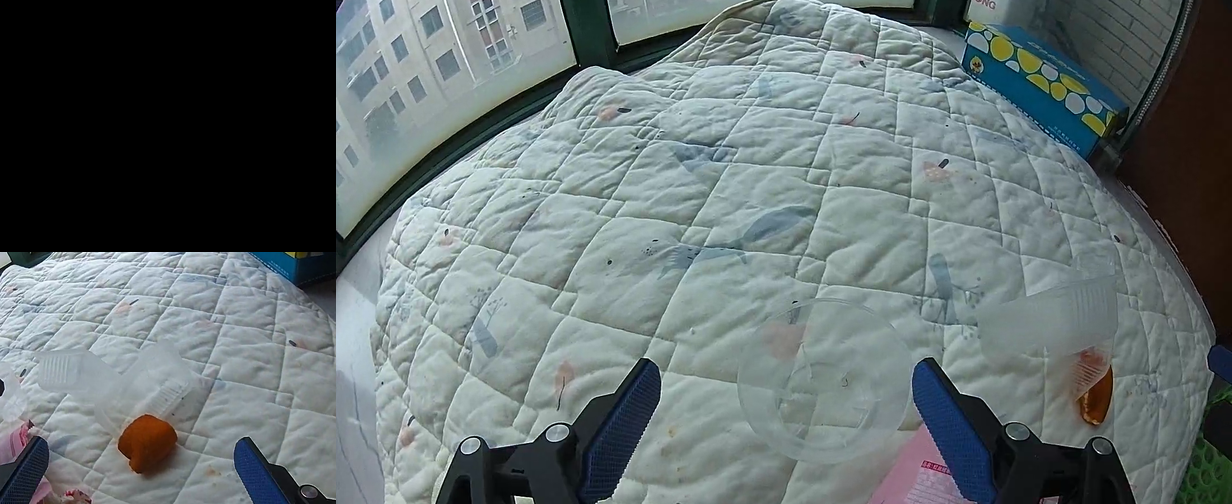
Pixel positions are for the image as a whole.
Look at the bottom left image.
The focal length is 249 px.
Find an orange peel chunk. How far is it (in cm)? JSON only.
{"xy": [148, 442], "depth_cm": 19.1}
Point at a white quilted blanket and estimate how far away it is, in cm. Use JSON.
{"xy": [220, 393], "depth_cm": 22.4}
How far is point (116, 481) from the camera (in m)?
0.197
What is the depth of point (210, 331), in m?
0.272
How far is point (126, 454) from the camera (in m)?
0.193
